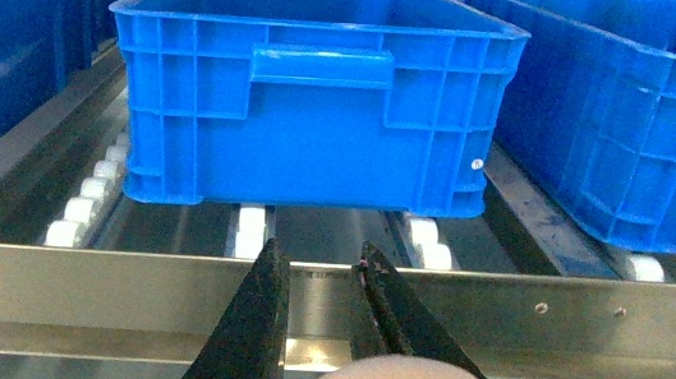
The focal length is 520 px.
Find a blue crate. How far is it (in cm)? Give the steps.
Location: (285, 87)
Endpoints: (130, 80), (500, 98)
Apparent size = √((500 - 130)² + (98 - 80)²) = 370 px
Real size ≈ 28.7 cm
Depth = focal length × real size / apparent size = 520 × 28.7 / 370 = 40.3 cm
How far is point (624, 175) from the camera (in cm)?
40.4
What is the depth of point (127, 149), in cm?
55.6
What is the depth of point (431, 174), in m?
0.428
